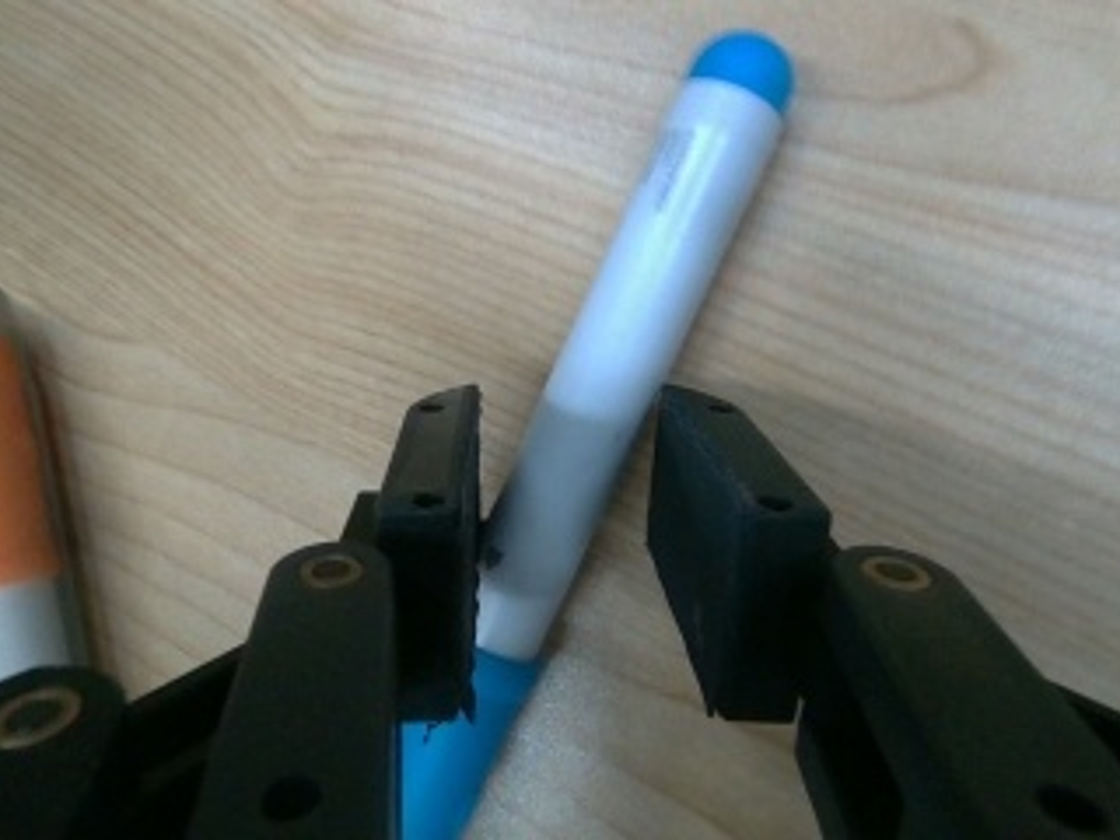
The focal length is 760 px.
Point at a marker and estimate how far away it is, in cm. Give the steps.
Pixel: (722, 127)
Opposite edges: (537, 413), (623, 452)
Size in pixels = sqrt((623 - 537)**2 + (452 - 413)**2) = 94 px
Actual size ~ 1.3 cm
Depth = focal length * actual size / size in pixels = 760 * 1.3 / 94 = 10.5 cm
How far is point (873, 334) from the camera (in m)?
0.105
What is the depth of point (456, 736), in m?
0.093
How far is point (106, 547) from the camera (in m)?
0.139
